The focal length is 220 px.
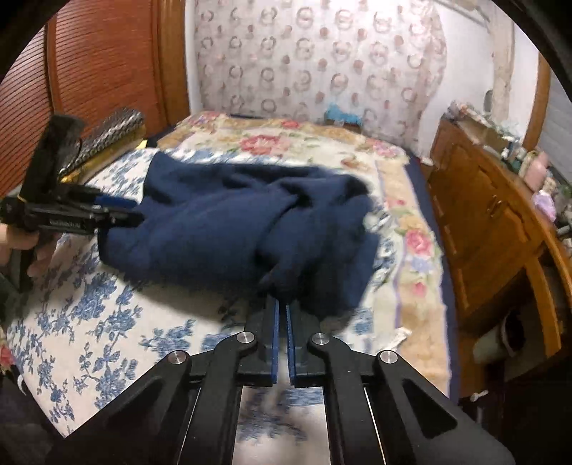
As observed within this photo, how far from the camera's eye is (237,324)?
16.8 centimetres

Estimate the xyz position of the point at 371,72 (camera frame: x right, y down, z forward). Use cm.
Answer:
(78.4, -141.4, 137.6)

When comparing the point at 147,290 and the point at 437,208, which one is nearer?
the point at 147,290

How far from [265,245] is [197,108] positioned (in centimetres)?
262.7

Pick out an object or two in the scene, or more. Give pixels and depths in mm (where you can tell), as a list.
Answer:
- patterned curtain [314, 61]: 1465 mm
- garment [222, 229]: 128 mm
- wooden headboard [89, 67]

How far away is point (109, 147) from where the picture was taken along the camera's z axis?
0.357 metres

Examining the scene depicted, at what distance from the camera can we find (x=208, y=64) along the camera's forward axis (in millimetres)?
1670

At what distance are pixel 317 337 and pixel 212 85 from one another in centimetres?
252.4

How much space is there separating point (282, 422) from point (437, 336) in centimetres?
49.7

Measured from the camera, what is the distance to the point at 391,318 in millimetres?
437

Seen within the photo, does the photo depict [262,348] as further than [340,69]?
No

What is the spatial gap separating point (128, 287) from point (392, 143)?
215.4 cm

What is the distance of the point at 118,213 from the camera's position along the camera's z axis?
186mm

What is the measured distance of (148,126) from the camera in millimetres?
1085

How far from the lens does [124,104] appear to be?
0.839m

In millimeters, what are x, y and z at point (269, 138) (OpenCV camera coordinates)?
(-65, -541, 1126)

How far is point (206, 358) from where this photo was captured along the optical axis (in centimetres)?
6.7

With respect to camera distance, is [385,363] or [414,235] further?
[414,235]
